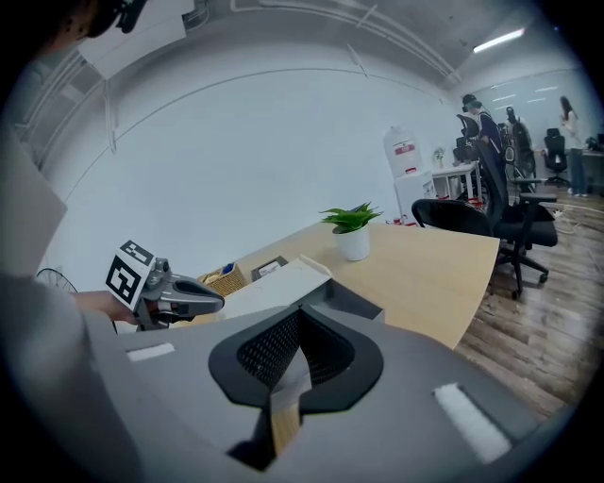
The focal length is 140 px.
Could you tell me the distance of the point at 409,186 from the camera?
1.14m

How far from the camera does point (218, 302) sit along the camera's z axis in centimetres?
21.1

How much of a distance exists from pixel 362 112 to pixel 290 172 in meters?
1.02

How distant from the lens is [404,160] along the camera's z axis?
1.08m

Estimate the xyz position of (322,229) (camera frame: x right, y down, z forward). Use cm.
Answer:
(12.3, -5.3, 87.6)

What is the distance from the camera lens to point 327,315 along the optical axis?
9.1 cm

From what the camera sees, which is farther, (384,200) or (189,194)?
(384,200)

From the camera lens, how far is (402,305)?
0.677 ft

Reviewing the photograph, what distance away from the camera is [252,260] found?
2.598ft

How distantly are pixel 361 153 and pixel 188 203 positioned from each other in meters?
1.46

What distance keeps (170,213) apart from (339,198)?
1.28 m

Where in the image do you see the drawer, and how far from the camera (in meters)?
[354, 301], 0.216 meters

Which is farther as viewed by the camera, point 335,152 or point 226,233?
point 335,152

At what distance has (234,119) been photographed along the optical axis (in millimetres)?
791

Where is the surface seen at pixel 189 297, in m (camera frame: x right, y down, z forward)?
(-0.178, 0.094, 0.180)

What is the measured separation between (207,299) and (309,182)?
39.66 inches

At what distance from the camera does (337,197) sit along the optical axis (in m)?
1.12

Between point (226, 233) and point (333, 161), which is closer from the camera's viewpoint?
point (226, 233)
